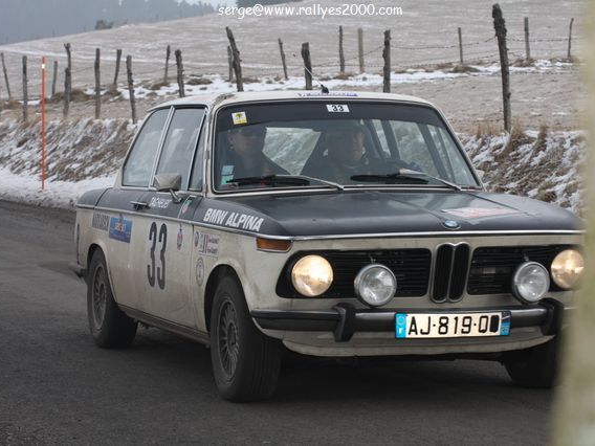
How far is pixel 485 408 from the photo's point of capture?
5718 mm

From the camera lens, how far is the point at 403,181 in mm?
6783

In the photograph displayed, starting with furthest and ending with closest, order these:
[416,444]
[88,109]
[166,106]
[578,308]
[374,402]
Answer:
[88,109] → [166,106] → [374,402] → [416,444] → [578,308]

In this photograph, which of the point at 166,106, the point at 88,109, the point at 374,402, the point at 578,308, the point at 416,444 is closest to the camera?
the point at 578,308

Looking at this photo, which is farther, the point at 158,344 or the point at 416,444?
the point at 158,344

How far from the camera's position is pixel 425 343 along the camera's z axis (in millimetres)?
5553

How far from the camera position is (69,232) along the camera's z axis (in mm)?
17017

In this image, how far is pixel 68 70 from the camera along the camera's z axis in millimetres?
43459

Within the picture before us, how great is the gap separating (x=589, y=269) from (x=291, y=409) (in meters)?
4.80

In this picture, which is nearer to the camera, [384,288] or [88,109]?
[384,288]

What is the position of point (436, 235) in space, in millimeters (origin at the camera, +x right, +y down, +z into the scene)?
(615, 53, 5576)

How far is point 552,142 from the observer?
17495 mm

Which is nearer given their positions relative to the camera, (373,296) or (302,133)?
(373,296)

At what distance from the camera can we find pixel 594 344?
3.21ft

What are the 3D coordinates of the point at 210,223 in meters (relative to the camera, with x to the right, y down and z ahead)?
(-0.43, 0.00, 6.22)

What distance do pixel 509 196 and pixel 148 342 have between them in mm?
2715

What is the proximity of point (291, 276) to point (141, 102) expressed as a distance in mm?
44604

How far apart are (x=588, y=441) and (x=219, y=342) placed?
509 cm

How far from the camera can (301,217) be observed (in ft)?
18.6

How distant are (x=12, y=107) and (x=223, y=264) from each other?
52745 millimetres

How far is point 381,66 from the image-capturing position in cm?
6533

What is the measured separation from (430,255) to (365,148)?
4.85 ft

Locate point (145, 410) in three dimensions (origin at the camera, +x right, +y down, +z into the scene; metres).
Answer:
(-0.69, 0.86, 5.74)
